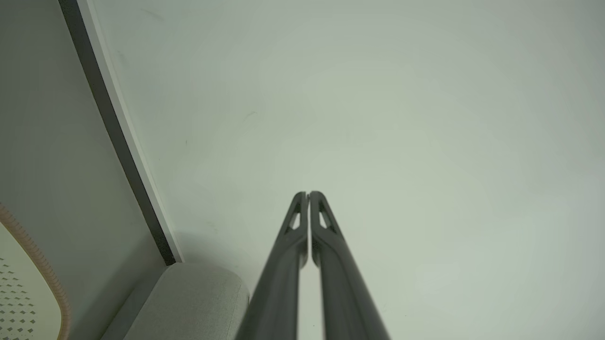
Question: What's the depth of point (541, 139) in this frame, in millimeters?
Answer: 576 millimeters

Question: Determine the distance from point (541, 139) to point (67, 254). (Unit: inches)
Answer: 46.1 inches

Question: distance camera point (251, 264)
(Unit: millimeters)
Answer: 836 millimeters

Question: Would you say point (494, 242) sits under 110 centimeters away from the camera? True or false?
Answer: true

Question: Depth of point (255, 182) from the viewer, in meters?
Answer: 0.661 meters

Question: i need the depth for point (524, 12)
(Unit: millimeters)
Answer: 445 millimeters

